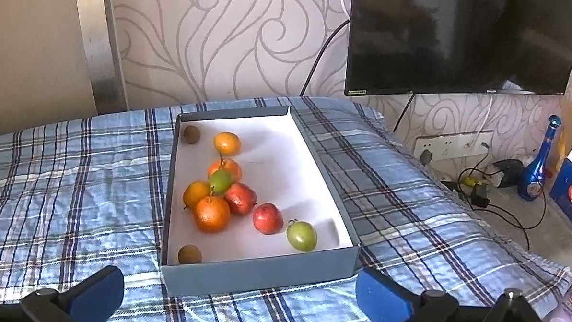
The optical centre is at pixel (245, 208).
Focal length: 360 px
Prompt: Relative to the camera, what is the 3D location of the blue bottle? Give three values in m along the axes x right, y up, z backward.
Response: (0.982, 0.059, -0.888)

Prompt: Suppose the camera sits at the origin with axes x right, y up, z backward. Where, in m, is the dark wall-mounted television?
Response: (0.479, 0.400, -0.612)

